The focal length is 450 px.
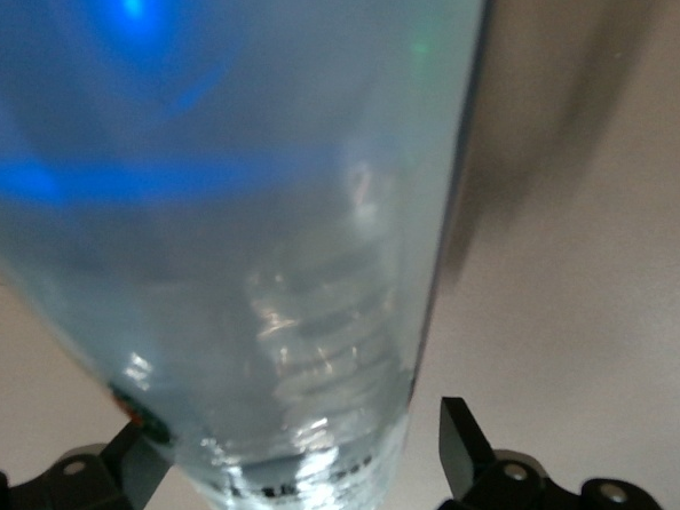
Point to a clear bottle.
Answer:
(232, 204)

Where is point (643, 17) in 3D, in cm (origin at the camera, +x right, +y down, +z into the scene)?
(6.7, -5.2, 9.7)

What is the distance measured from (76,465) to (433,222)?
11.5 centimetres

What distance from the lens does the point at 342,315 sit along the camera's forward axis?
0.531 ft

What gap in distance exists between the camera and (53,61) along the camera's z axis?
0.093 metres

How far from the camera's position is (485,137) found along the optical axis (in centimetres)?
11.8

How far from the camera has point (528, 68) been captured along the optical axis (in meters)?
0.104

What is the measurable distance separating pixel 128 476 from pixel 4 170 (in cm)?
8.6

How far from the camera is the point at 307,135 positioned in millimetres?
111

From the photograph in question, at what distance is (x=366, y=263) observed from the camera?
0.148m

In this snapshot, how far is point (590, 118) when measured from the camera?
115 millimetres

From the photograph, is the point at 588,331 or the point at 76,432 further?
the point at 76,432

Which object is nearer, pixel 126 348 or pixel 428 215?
pixel 428 215

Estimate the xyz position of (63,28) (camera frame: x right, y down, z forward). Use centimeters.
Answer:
(-5.6, -4.6, 8.9)

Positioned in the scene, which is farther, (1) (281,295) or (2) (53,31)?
(1) (281,295)

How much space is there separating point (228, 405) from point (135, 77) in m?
0.118

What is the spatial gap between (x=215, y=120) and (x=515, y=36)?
0.071m

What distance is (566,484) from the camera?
15.52 inches
